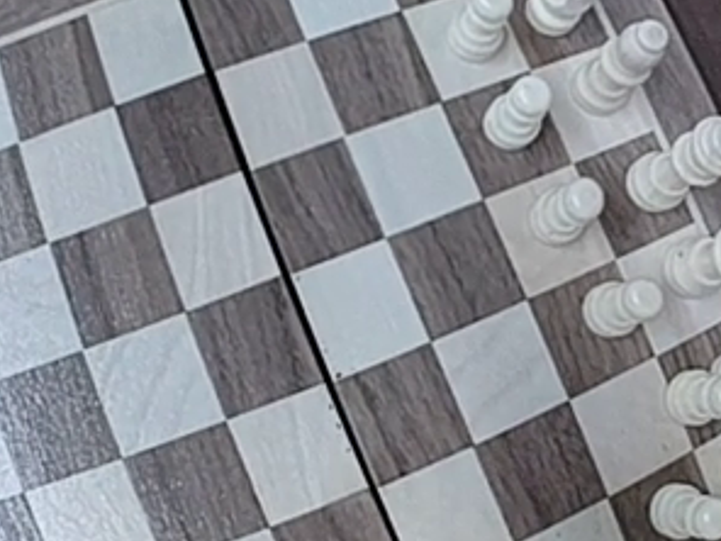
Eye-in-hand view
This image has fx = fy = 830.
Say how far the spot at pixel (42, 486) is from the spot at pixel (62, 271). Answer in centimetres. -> Close to 5.8cm.
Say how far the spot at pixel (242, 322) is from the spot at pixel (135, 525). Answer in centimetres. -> Close to 6.2cm.
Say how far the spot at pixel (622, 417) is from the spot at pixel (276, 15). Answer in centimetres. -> Close to 15.2cm.
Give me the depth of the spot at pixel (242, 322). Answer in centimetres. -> The camera is 21.7cm from the spot at pixel (242, 322).
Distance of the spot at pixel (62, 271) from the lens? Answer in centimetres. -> 21.5cm.
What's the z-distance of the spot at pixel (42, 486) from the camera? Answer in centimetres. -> 20.7cm or so.
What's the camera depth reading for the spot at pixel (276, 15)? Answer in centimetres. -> 23.0cm from the camera.
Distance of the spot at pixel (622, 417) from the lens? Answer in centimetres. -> I'd say 22.4cm.
